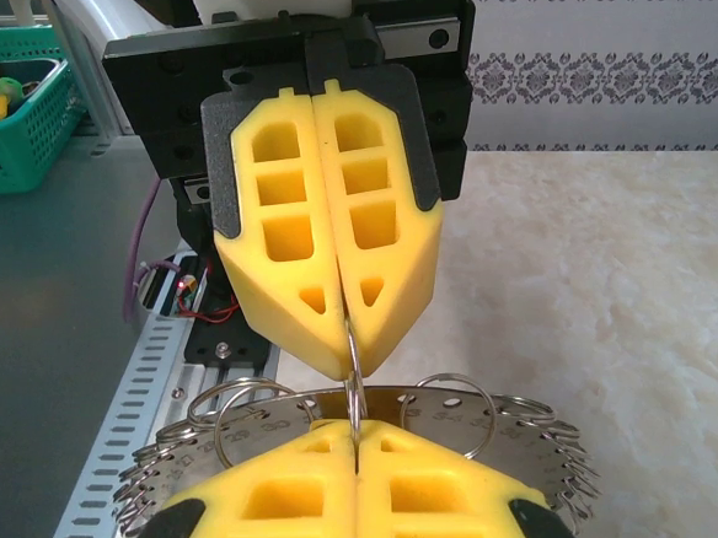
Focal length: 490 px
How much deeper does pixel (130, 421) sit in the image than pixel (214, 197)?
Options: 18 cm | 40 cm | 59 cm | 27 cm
27 cm
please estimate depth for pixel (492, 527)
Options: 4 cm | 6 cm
6 cm
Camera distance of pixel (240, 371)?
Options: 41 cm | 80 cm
41 cm
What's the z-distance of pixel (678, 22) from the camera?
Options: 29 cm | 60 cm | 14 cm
60 cm
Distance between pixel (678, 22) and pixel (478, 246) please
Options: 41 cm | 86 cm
41 cm
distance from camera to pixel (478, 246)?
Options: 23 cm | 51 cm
51 cm
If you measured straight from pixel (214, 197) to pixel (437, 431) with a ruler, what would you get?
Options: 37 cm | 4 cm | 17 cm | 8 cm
8 cm
